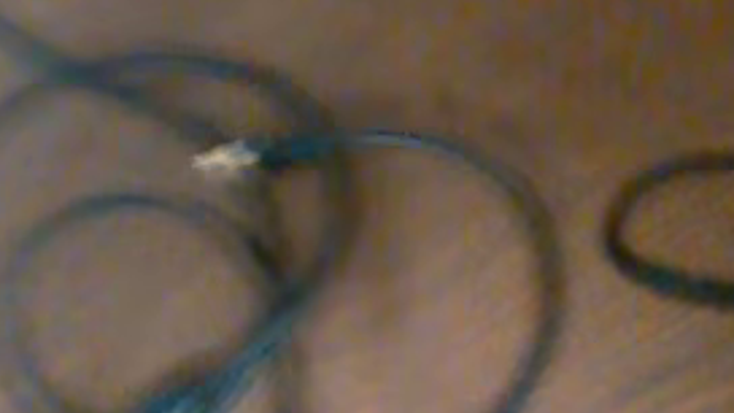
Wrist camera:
Tell me the distance from the camera to the spot at pixel <290, 246>.
Answer: 323 mm
The spot at pixel <608, 87> to the spot at pixel <373, 152>, how far?
Answer: 87 mm
Depth to the spot at pixel <373, 152>, please.
Answer: 326 mm
What's the spatial distance between the spot at pixel <349, 260> and the spot at pixel <530, 236>?
Answer: 65 mm
Based on this photo, what's the distance between the spot at pixel <416, 1> and the spot at pixel <290, 246>?
Answer: 104 mm
From the camera, how far is the spot at pixel <416, 1>?
Answer: 341 mm
